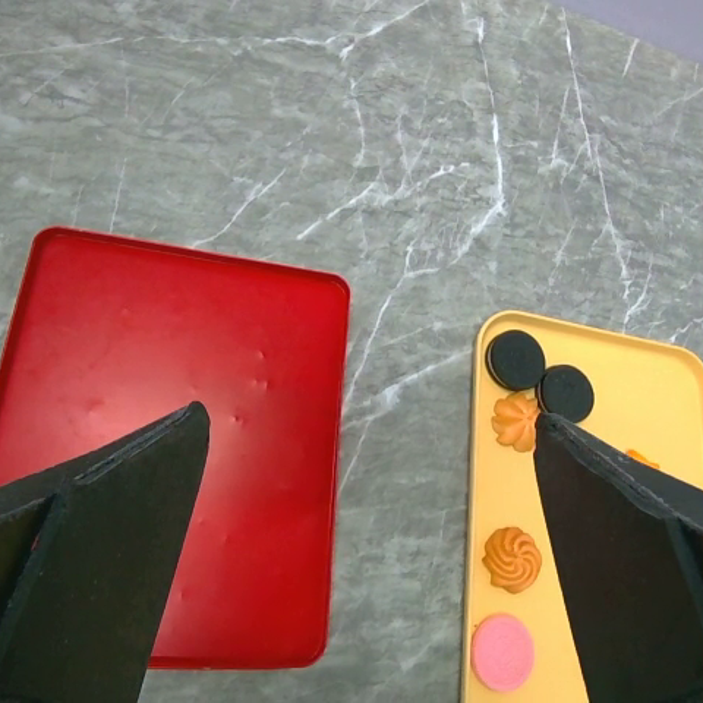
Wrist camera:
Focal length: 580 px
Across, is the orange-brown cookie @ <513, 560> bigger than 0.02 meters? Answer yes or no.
Yes
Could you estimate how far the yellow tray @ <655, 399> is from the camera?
About 0.468 meters
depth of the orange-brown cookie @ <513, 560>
About 0.380 meters
